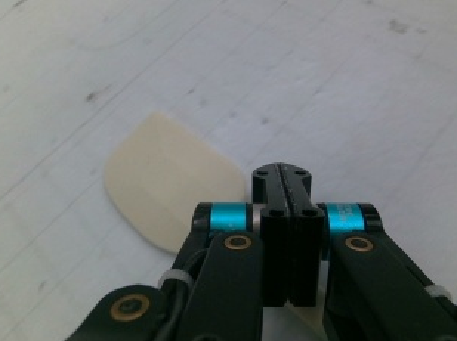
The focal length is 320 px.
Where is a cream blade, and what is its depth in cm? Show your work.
Position in the image: (166, 177)
Edge pixels: (131, 224), (209, 145)
Apparent size = √((209 − 131)² + (224 − 145)²) = 111 px
Real size ≈ 4.3 cm
Depth = focal length × real size ÷ apparent size = 320 × 4.3 ÷ 111 = 12.4 cm
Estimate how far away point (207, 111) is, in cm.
13.9
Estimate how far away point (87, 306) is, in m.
0.110
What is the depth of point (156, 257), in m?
0.113
